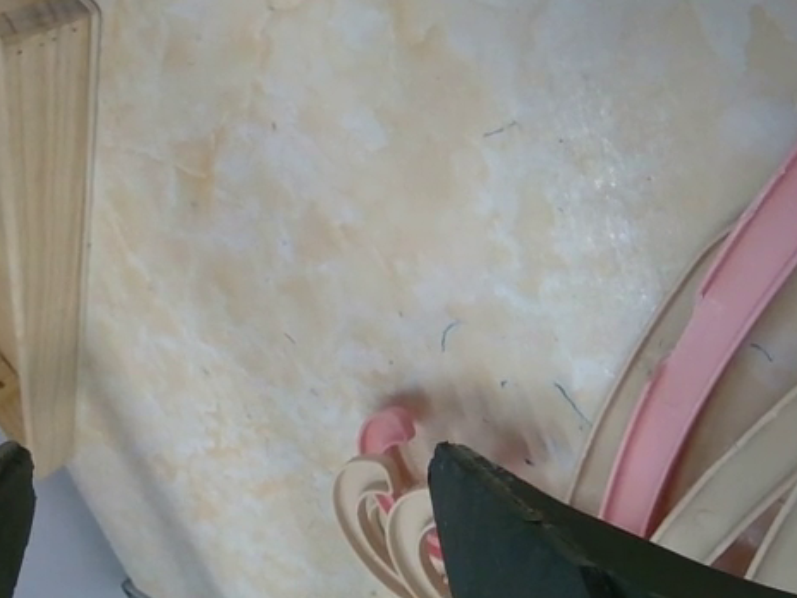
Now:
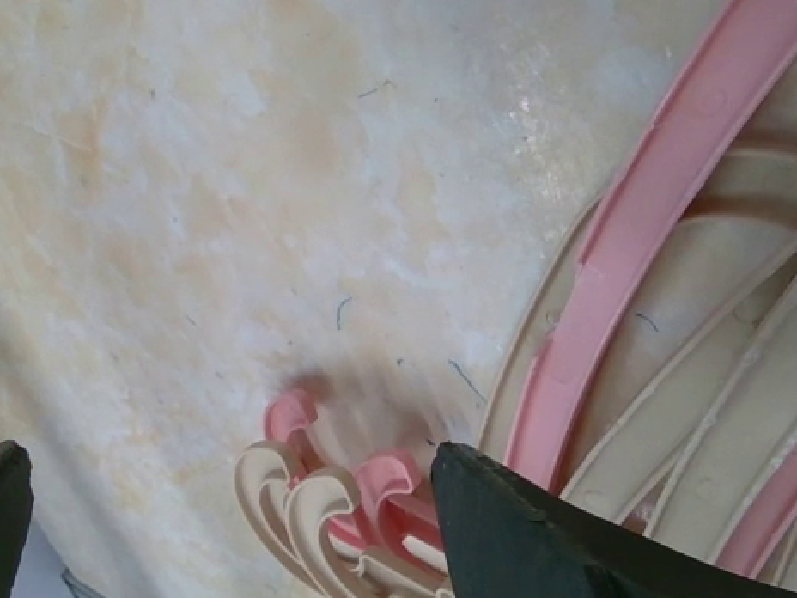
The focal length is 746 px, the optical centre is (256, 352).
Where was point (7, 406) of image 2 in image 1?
[85, 416]
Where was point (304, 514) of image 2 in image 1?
[404, 529]
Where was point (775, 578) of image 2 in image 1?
out of view
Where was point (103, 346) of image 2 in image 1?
[195, 361]
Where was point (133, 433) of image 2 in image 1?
[216, 446]
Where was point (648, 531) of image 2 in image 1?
[758, 549]
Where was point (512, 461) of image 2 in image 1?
[617, 481]
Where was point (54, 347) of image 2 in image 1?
[142, 361]
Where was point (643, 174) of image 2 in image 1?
[769, 214]
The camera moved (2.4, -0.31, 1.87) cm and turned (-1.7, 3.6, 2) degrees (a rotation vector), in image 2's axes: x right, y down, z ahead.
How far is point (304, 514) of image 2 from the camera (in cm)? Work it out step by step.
Same point in image 1: (404, 529)
Lens distortion: small
Corrected for the turn = (404, 529) rotated by (1.7, -3.6, -2) degrees = (361, 500)
Disparity in x = 361 - 304 = 57 px
Pixels from centre = 361 - 256 = 105 px
Depth = (focal length · move right - pixels from centre · move ahead) / disparity = (746 · 2.4 - 105 · 1.87) / 57 = (1790.4 - 196.35) / 57 = 1594.05 / 57 = 28.0 cm
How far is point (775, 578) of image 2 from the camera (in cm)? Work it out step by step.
Same point in image 1: out of view, so can't triangulate
Depth by eye ≈ 18.7 cm
